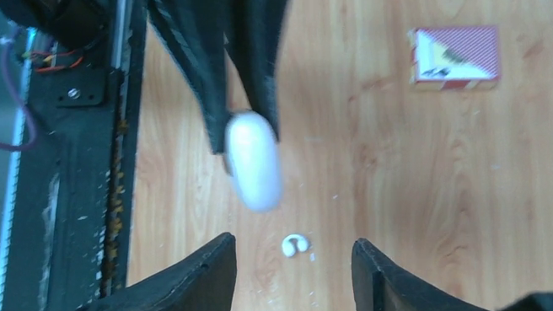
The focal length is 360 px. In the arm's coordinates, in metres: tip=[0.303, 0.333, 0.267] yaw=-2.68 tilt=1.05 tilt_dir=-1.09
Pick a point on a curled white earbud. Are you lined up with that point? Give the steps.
Curled white earbud: pixel (294, 243)
Going straight down, the gripper lands at: (312, 257)
Gap right in the picture ~ -0.020 m
Gap up in the picture ~ 0.014 m
Picture right, in the arm's axes = (cos(yaw), sin(yaw)) = (cos(-2.68), sin(-2.68)) = (-0.895, -0.445)
Picture up, in the arm's axes = (-sin(yaw), cos(yaw)) = (0.445, -0.895)
Move = gap right * picture right + gap up * picture up = -0.020 * (-0.895, -0.445) + 0.014 * (0.445, -0.895) = (0.024, -0.004) m
New position = tip + move = (0.303, 0.333) + (0.024, -0.004) = (0.327, 0.329) m
Length of the move = sqrt(0.024**2 + (-0.004)**2) = 0.024 m
Lined up (within 0.02 m)? 0.024 >= 0.02, so no
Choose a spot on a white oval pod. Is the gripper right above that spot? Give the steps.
White oval pod: pixel (252, 153)
Going straight down, the gripper lands at: (312, 257)
Gap right in the picture ~ -0.020 m
Gap up in the picture ~ 0.042 m
Picture right, in the arm's axes = (cos(yaw), sin(yaw)) = (cos(-2.68), sin(-2.68)) = (-0.895, -0.445)
Picture up, in the arm's axes = (-sin(yaw), cos(yaw)) = (0.445, -0.895)
Move = gap right * picture right + gap up * picture up = -0.020 * (-0.895, -0.445) + 0.042 * (0.445, -0.895) = (0.037, -0.029) m
New position = tip + move = (0.303, 0.333) + (0.037, -0.029) = (0.340, 0.304) m
Length of the move = sqrt(0.037**2 + (-0.029)**2) = 0.047 m
Lined up (within 0.02 m)? 0.047 >= 0.02, so no
